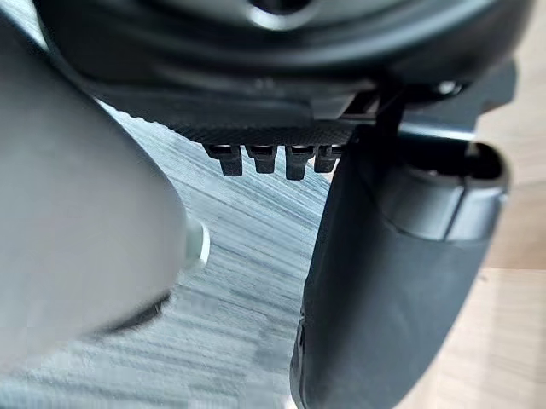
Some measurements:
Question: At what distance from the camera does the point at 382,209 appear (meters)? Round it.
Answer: 0.04 meters

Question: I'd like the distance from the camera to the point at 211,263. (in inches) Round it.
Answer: 20 inches

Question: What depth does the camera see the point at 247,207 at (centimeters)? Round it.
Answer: 56 centimeters

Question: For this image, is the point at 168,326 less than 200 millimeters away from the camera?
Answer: no

